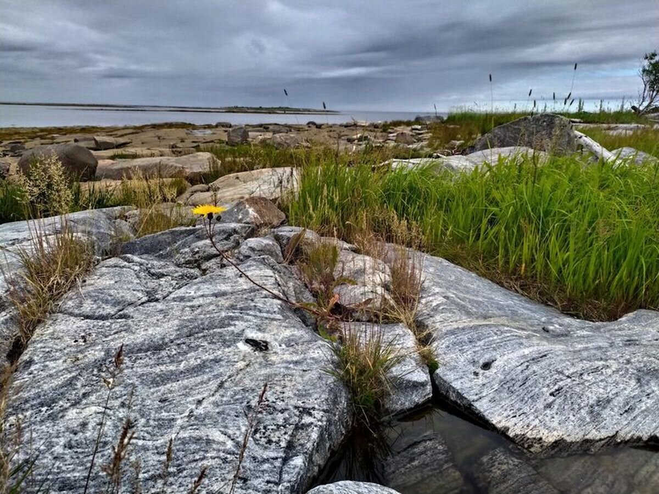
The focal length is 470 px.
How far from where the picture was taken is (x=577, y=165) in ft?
20.1

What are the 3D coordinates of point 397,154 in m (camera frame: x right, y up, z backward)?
(1.35, 1.83, -9.27)

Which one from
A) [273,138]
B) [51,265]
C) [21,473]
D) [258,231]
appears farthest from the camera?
[273,138]

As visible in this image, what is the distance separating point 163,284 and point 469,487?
2507mm

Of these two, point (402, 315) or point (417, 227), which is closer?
point (402, 315)

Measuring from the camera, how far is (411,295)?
369 cm

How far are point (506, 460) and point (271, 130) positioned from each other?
1540 inches

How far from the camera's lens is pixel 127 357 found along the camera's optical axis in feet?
8.78

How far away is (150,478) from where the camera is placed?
199cm

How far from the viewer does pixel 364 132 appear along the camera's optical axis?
743 centimetres

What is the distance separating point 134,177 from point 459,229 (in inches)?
203

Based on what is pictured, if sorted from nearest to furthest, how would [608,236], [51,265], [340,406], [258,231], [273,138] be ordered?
[340,406], [51,265], [608,236], [258,231], [273,138]

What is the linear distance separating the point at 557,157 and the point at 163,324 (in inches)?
227

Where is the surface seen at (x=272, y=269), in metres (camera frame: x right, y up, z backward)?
(-0.46, -0.18, -3.79)

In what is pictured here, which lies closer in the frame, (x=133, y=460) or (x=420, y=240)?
(x=133, y=460)

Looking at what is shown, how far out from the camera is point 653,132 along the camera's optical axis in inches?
543

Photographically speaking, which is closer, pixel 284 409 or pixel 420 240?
pixel 284 409

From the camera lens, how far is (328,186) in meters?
5.75

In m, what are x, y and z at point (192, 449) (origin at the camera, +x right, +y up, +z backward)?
(-0.62, -0.91, -2.12)

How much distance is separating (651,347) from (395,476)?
200 centimetres

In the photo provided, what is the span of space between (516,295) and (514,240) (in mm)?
620

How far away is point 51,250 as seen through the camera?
3.55 meters

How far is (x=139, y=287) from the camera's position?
11.4 ft
